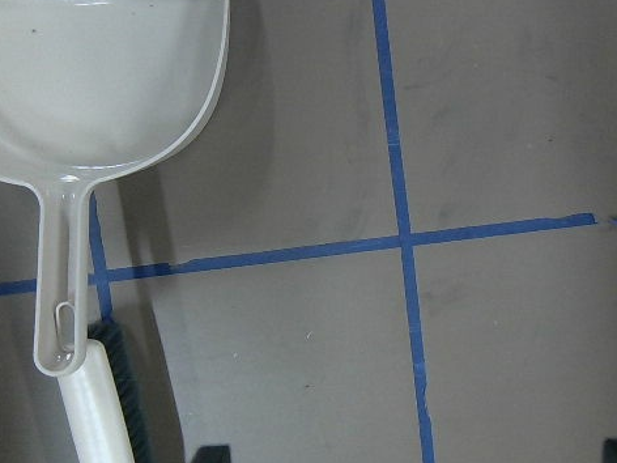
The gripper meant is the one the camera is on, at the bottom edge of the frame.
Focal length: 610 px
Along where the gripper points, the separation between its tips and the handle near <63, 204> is 10.1 in.
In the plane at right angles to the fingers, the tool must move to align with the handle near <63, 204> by 8.8 in to the left and 2.1 in up.
